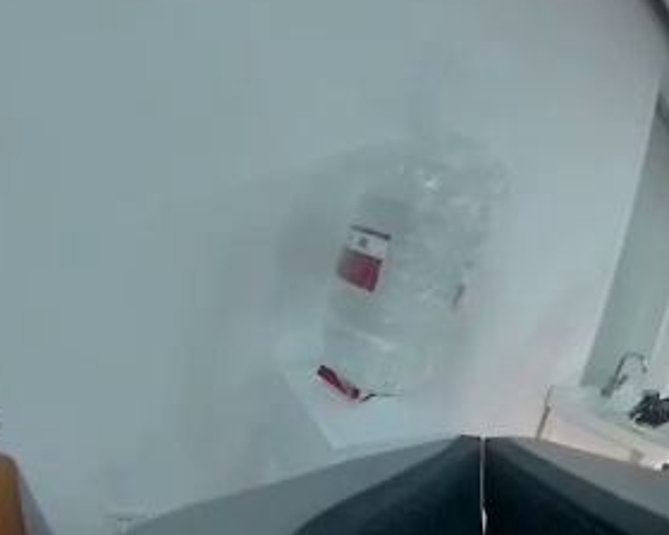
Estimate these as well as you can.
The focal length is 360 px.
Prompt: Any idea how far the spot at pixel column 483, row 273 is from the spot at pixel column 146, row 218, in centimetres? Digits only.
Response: 80.8

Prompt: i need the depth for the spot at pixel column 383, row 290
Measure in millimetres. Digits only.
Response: 604

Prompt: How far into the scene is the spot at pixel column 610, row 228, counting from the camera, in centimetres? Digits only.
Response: 119.2

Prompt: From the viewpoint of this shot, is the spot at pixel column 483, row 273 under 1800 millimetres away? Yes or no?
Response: yes

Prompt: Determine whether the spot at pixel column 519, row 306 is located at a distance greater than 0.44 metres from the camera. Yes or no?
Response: yes

